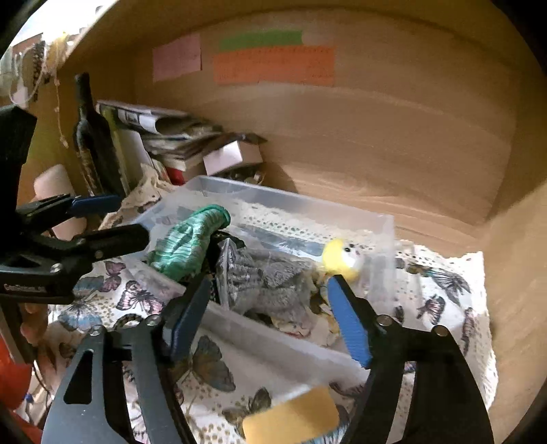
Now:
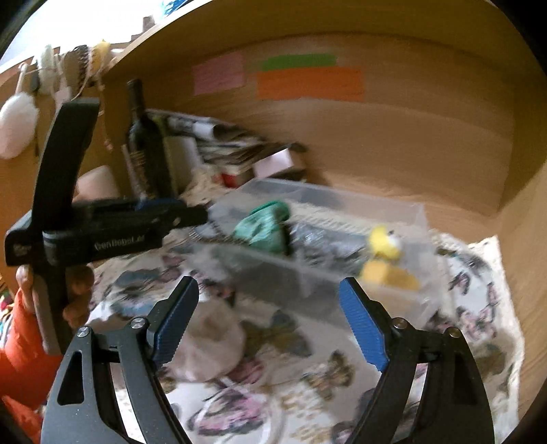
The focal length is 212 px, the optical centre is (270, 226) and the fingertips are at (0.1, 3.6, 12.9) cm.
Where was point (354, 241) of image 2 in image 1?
[308, 251]
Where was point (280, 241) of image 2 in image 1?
[204, 258]
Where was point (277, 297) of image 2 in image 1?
[206, 319]
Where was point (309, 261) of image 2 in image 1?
[233, 287]
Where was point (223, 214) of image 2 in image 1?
[167, 214]
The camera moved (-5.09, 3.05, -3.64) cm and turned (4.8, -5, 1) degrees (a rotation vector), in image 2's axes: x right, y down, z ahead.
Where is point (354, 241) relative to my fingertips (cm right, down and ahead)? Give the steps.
Same point in image 1: (308, 251)
Lens distortion: small
Corrected for the turn = (308, 251) rotated by (-4.8, 5, -1) degrees = (329, 269)
Shift in y = 269 - 241 = 28 px
Pixels from centre = 269 - 226 = 43 px
Depth = (focal length · move down - pixels from centre · move ahead) / shift = (212 · 3.05 - 43 · (-3.64)) / 28 = (646.6 - (-156.52)) / 28 = 803.12 / 28 = 28.7 cm
Right of the camera ≈ 12.1 cm
Down from the camera ≈ 2.3 cm
Offset = (right, down, depth) - fingertips = (12.1, 2.3, 28.7) - (0.1, 3.6, 12.9) = (12.0, -1.3, 15.8) cm
Between the fingers? no
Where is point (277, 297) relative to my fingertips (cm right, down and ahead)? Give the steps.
Same point in image 1: (206, 319)
Lens distortion: too large to triangulate
Estimated depth ≈ 19.6 cm
Right of the camera ≈ 0.7 cm
Down from the camera ≈ 6.9 cm
Offset = (right, down, depth) - fingertips = (0.7, 6.9, 19.6) - (0.1, 3.6, 12.9) = (0.6, 3.3, 6.7) cm
Between the fingers? no
